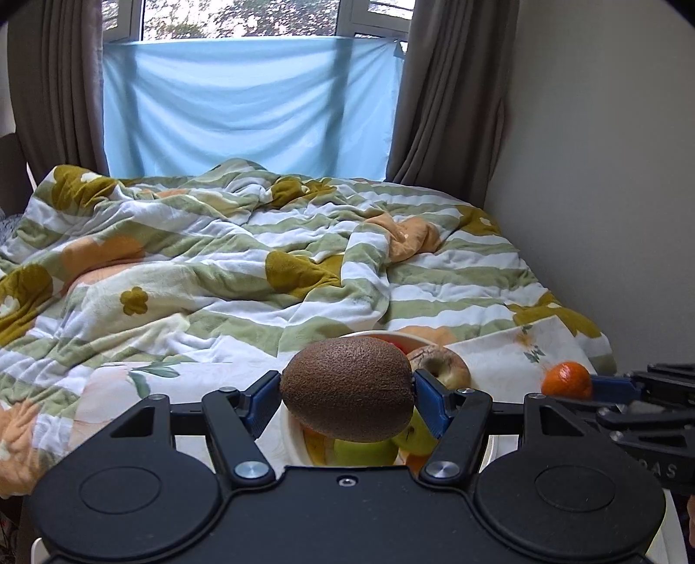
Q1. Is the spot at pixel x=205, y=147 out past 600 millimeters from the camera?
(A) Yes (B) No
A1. (A)

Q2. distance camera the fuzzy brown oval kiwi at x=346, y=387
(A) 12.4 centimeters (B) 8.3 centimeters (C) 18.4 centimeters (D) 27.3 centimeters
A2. (A)

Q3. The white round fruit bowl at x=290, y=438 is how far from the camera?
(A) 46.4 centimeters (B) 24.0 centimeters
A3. (B)

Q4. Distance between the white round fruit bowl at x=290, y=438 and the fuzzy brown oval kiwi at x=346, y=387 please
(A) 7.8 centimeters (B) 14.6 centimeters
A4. (B)

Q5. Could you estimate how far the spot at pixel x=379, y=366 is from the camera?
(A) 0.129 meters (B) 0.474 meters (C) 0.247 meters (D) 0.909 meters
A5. (A)

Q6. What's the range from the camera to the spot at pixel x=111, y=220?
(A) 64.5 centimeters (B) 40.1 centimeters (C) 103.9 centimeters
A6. (A)

